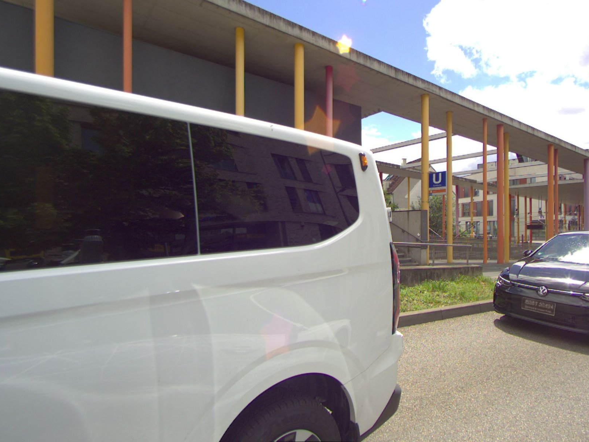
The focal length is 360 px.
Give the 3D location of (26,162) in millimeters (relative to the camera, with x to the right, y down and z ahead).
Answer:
(-832, -175, 1175)

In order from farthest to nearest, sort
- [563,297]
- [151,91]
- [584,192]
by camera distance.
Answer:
1. [584,192]
2. [563,297]
3. [151,91]

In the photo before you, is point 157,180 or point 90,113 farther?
point 157,180

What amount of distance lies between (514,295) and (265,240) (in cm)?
479

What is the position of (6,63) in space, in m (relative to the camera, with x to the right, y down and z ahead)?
(-0.94, -0.49, 1.24)

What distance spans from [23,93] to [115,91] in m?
0.32

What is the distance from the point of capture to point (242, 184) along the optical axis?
1.60 m

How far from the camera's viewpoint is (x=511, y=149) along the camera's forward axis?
863 inches

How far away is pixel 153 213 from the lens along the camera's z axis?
1364mm

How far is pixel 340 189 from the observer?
2033 millimetres

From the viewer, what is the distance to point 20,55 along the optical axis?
1230 mm

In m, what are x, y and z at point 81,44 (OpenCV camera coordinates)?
(-0.72, -0.58, 1.28)

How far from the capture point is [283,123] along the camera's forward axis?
1775 millimetres

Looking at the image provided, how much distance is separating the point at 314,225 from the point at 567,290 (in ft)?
14.9

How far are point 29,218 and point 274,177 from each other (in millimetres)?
901

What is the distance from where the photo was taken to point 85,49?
1.22 metres

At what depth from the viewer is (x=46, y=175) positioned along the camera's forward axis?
120 centimetres

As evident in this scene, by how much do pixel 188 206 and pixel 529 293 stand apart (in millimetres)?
5062

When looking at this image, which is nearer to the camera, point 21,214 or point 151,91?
point 21,214

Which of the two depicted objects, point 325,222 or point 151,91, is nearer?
point 151,91

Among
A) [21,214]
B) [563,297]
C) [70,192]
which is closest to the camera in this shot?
[21,214]

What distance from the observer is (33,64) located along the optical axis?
1.24 m

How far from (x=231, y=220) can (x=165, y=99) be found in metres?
0.51
